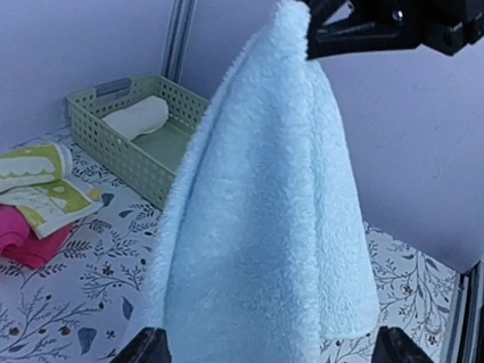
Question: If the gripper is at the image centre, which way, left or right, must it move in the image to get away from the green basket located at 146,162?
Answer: Right

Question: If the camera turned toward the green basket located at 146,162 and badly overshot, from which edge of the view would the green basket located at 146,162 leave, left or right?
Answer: Right

